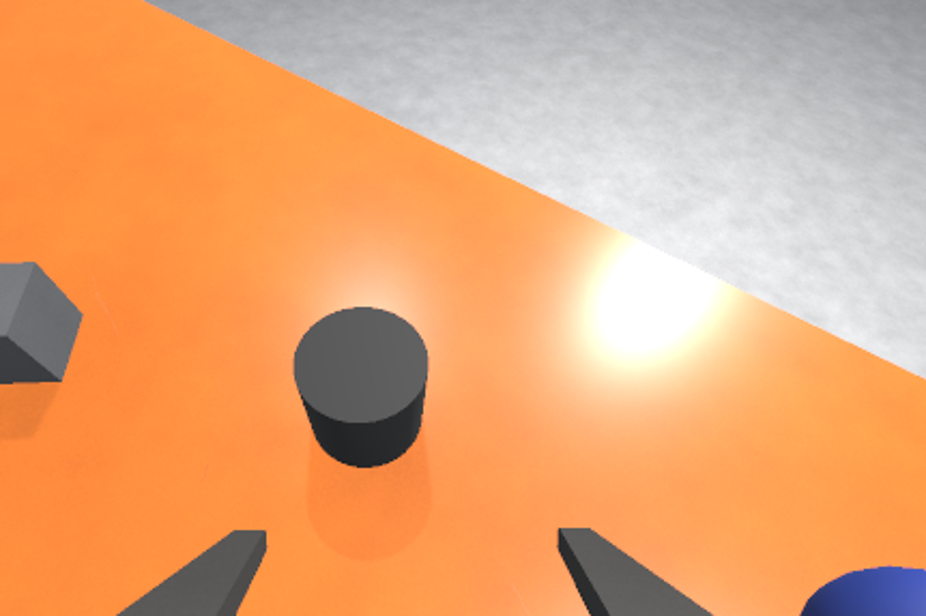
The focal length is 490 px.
Tell me whether the cap sits left of the fingers.
Yes
How far forward until the jaws are level with the cap in inches?
0.6
What lateral offset do the fingertips have to make up to be aligned with the surface at (x=95, y=552) in inches? Positive means left.
+3.1
